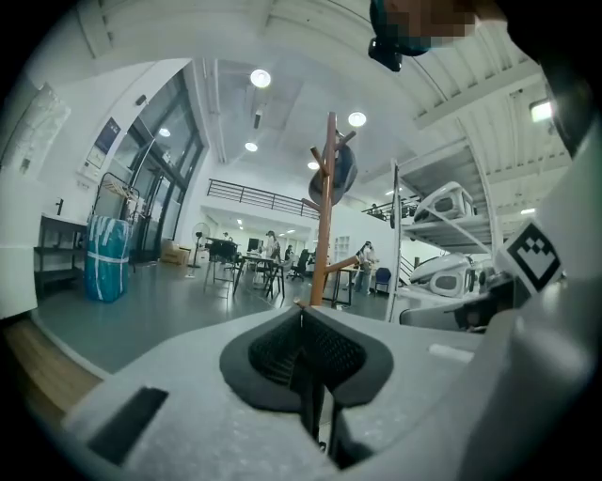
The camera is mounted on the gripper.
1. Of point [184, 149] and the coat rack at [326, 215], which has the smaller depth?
The coat rack at [326, 215]
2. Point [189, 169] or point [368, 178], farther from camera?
Point [368, 178]
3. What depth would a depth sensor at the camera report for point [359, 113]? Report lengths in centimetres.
319 centimeters
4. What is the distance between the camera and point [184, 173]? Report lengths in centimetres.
361 centimeters
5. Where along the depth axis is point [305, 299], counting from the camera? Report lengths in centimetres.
271 centimeters
